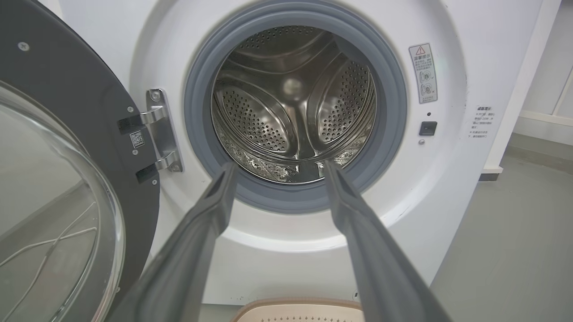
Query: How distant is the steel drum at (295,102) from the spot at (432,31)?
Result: About 477 millimetres, straight-line.
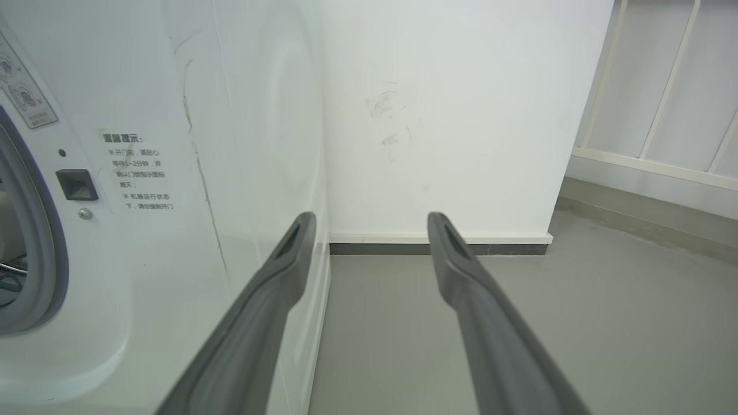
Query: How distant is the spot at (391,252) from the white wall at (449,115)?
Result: About 449 millimetres, straight-line.
